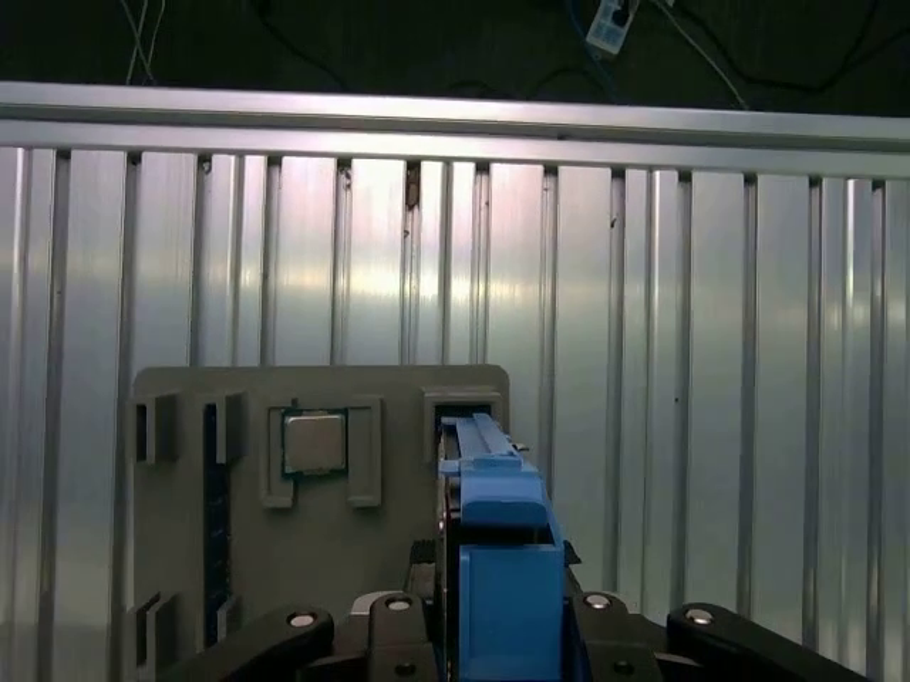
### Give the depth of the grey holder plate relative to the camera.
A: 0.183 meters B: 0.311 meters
B

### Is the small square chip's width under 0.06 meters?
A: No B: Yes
B

